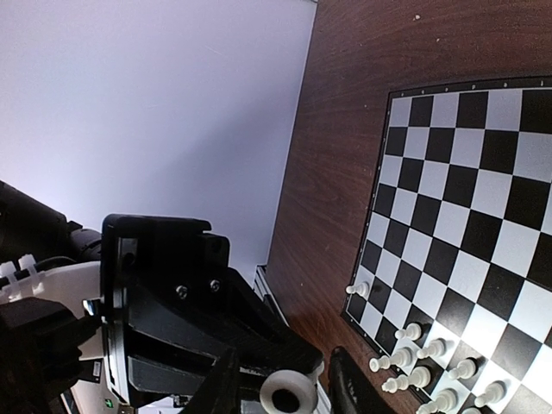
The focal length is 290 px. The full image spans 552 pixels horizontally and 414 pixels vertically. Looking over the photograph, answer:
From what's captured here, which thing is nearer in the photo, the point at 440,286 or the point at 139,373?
the point at 139,373

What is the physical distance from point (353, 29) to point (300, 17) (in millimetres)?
272

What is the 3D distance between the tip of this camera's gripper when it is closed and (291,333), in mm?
21

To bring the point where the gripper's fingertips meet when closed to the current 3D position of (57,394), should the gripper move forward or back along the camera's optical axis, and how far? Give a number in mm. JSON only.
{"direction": "back", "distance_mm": 20}

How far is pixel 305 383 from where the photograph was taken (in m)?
0.082

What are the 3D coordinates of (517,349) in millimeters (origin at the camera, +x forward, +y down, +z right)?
(133, 96, 157)

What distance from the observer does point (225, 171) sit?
656 millimetres

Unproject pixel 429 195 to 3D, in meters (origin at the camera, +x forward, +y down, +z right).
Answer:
(0.237, -0.008, 0.132)

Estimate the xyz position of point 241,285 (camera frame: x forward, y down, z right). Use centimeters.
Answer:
(14.3, 4.0, -1.9)

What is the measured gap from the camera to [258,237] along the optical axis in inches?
28.16

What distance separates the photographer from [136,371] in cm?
10.3

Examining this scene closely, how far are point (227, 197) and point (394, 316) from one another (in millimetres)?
491

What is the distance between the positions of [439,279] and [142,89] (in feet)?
2.109

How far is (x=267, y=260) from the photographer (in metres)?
0.751

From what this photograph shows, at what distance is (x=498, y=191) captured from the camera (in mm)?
170

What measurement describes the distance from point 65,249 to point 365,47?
437mm

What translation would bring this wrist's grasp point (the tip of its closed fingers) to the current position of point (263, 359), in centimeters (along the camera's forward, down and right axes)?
(0.0, -0.1, -0.8)

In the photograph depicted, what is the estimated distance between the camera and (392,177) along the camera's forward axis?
0.289 metres

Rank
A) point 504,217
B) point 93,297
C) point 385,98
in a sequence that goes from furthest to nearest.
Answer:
1. point 385,98
2. point 504,217
3. point 93,297

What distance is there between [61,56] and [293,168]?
605 millimetres

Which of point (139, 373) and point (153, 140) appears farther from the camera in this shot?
point (153, 140)

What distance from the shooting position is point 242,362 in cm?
9.3

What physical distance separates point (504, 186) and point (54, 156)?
30.74 inches

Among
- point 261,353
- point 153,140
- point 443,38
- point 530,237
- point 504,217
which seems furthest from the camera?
point 153,140

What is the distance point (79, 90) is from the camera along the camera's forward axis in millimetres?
517

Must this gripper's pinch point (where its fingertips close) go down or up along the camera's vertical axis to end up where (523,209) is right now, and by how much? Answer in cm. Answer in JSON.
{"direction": "up", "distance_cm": 5.1}

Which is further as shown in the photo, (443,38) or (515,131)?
(443,38)
